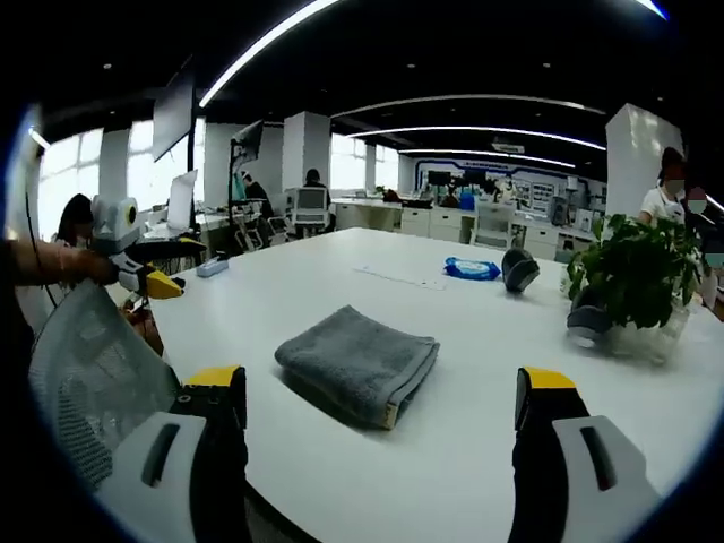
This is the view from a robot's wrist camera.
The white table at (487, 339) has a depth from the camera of 38.8 cm.
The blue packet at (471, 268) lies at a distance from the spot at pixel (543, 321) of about 30.4 cm.
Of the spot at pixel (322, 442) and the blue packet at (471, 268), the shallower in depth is the spot at pixel (322, 442).
